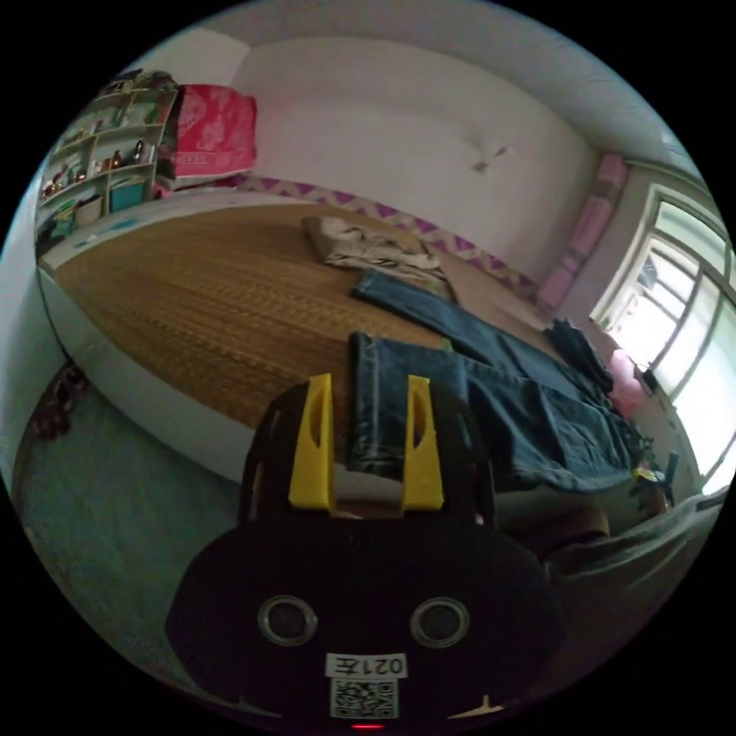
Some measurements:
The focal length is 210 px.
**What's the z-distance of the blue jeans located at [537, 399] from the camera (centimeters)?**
38.3cm.

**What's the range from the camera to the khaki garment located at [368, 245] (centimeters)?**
49.8cm.

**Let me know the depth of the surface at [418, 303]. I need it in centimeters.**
46.1cm.

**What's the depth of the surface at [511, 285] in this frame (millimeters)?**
2138mm.

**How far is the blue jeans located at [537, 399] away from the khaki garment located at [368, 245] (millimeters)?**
537mm.

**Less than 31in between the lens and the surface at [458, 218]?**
No.

